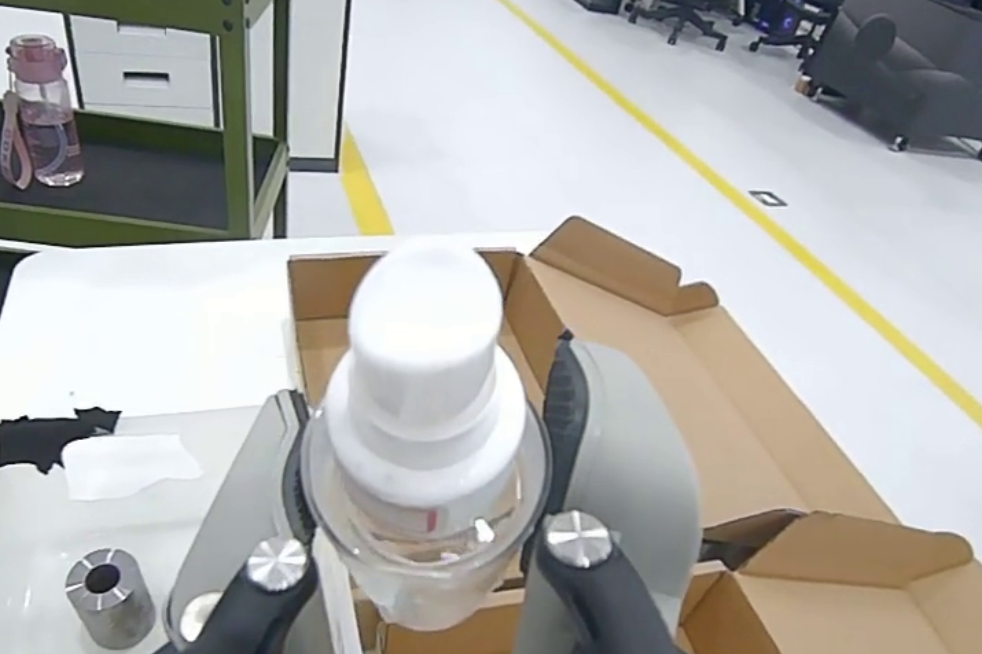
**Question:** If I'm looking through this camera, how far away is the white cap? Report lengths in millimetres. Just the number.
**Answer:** 81

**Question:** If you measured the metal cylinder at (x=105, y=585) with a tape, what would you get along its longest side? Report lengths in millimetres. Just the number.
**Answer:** 60

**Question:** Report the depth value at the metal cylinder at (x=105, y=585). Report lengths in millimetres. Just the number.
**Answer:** 369

